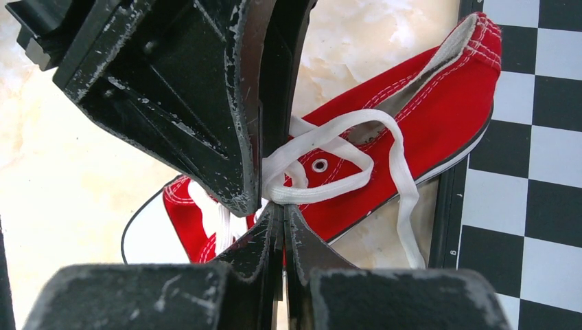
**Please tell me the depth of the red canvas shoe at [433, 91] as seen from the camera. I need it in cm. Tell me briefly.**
Somewhere near 15.2 centimeters.

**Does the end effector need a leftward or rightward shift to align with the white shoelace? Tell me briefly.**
The answer is right.

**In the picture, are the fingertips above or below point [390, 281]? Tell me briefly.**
The fingertips appear above point [390, 281] in the picture.

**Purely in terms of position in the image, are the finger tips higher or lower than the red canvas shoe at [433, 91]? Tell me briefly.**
In the image, the finger tips appear lower than the red canvas shoe at [433, 91].

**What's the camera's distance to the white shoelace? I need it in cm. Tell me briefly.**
Looks like 14.2 centimeters.

